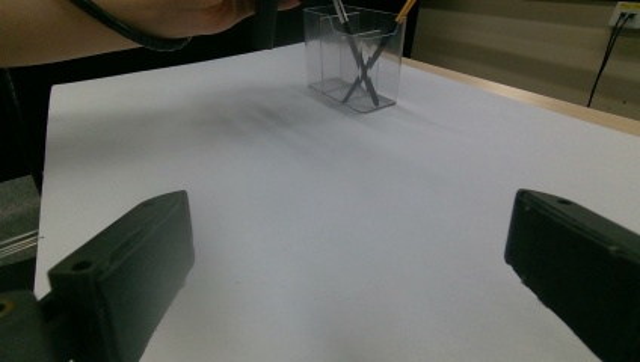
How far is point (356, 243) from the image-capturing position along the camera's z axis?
223mm

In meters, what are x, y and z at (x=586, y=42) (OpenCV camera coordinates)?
(0.948, -0.492, 1.152)

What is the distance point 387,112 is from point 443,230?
0.200 m

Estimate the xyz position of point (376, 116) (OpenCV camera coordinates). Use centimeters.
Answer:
(6.7, -7.6, 38.3)

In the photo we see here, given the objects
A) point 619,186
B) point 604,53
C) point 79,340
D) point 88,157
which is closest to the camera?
point 79,340

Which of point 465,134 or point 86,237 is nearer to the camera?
point 86,237

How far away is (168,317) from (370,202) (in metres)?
0.157

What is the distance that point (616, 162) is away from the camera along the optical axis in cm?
29.0

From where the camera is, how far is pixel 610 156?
11.74 inches

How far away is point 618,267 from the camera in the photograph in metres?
0.062

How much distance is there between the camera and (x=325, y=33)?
15.42 inches

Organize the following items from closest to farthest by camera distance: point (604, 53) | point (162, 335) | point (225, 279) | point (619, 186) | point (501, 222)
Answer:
point (162, 335) < point (225, 279) < point (501, 222) < point (619, 186) < point (604, 53)

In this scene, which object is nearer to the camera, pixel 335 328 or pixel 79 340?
pixel 79 340

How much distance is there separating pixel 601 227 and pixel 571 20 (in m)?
1.500

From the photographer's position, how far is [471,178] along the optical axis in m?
0.278

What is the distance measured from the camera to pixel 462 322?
174 millimetres

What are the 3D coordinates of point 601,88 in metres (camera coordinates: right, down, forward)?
(1.020, -0.338, 1.173)

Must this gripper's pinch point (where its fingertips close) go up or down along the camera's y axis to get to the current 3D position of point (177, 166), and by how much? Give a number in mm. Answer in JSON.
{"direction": "up", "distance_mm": 22}

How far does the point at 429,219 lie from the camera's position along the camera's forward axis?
240 millimetres

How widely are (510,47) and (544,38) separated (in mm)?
121

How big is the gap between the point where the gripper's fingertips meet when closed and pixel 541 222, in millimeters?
56

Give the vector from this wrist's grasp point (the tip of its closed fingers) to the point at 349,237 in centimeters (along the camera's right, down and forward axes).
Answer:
(1.2, 3.1, 11.6)

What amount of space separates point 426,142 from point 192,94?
0.326 m

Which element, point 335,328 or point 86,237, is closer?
point 335,328

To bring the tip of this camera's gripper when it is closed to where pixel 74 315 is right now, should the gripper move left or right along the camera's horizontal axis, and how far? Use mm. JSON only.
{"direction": "left", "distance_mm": 50}

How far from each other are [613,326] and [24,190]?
1829 mm

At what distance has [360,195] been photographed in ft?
0.872
